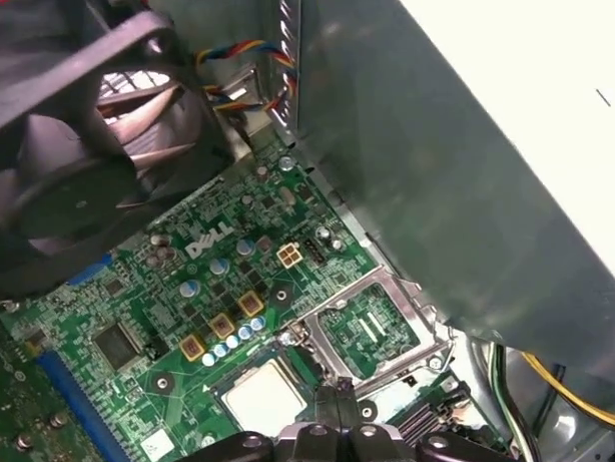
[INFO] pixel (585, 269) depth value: 0.078m
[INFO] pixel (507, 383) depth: 0.218m
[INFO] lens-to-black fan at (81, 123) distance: 0.100m
